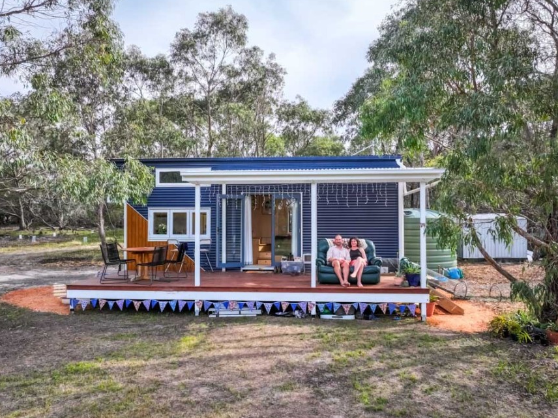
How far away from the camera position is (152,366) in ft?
14.3

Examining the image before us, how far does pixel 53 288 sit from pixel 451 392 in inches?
344

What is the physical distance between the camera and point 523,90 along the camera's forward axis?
480cm

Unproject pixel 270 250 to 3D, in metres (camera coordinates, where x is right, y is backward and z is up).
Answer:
(-0.22, -10.23, -1.14)

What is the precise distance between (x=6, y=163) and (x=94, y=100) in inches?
401

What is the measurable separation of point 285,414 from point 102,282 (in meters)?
5.26

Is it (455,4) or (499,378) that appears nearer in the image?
(499,378)

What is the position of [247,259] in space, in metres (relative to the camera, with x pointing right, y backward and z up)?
(-0.78, -9.34, -1.25)

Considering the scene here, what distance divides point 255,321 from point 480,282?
6946 millimetres

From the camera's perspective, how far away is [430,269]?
10.8m

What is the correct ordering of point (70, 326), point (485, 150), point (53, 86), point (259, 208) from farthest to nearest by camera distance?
point (259, 208)
point (53, 86)
point (70, 326)
point (485, 150)

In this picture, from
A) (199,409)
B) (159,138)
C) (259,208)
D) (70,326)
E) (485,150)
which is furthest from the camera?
(159,138)

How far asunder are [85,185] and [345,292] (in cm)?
498

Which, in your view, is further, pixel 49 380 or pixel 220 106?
pixel 220 106

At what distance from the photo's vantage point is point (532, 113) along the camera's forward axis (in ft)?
16.3

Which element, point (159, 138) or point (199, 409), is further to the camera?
point (159, 138)

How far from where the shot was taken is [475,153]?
4.77m

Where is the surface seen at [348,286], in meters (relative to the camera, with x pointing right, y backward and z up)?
(1.22, -6.67, -1.36)

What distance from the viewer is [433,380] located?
3.96 m

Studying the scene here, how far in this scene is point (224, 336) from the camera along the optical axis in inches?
217

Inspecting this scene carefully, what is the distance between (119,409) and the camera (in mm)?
3331

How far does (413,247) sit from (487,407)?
27.8ft

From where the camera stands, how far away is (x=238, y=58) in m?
19.1
